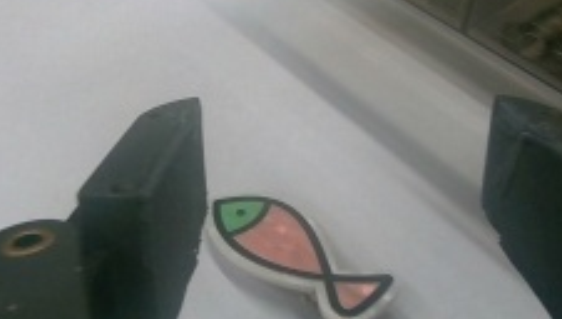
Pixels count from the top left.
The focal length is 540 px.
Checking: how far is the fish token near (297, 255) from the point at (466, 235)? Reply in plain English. The segment joining the fish token near (297, 255) and the point at (466, 235) has a length of 0.049 m.
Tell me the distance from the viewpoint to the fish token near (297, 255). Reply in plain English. The distance between the lens and the fish token near (297, 255) is 0.133 m.
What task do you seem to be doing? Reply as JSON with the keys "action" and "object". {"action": "pick up", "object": "fish-shaped piece"}
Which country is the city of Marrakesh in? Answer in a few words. Morocco
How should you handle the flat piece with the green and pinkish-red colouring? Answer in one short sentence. Grip it gently across the middle of its body, keeping the jaws low to the surface.
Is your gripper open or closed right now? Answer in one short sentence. My gripper is open, with a wide gap between its jaws.
